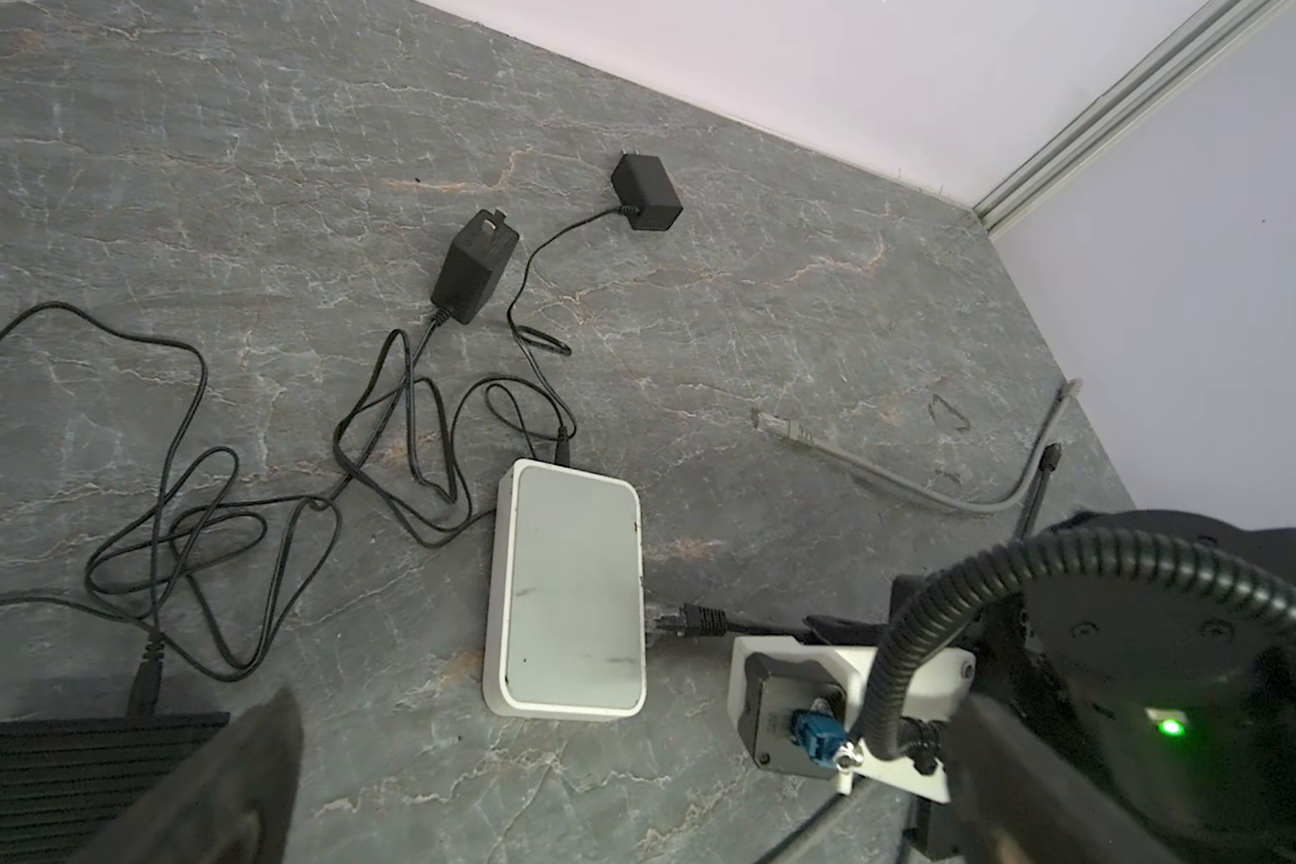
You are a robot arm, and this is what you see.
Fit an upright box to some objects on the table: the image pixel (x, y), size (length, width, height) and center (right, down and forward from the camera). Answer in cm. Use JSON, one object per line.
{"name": "black power adapter", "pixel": [477, 257], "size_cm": [3.2, 2.9, 5.6], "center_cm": [-9.7, -8.5, 35.2]}

